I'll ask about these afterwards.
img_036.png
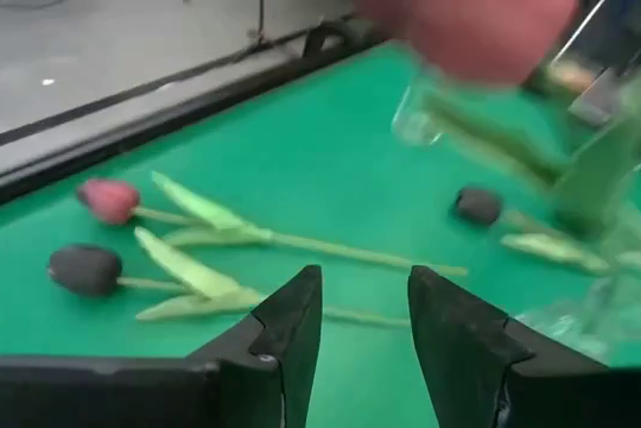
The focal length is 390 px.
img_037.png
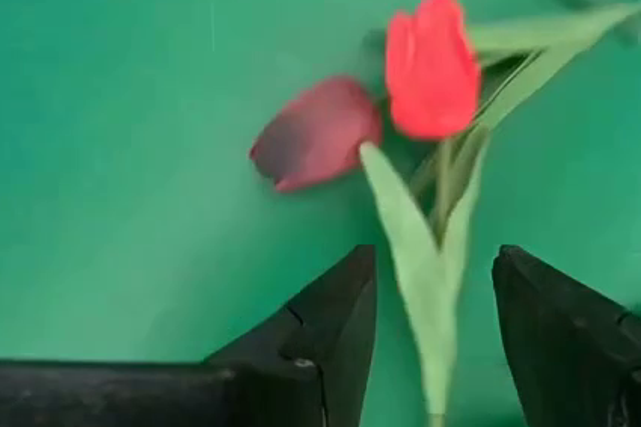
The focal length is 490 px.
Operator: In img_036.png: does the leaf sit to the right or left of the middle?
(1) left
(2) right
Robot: 1
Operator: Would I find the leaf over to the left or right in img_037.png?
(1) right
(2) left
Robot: 1
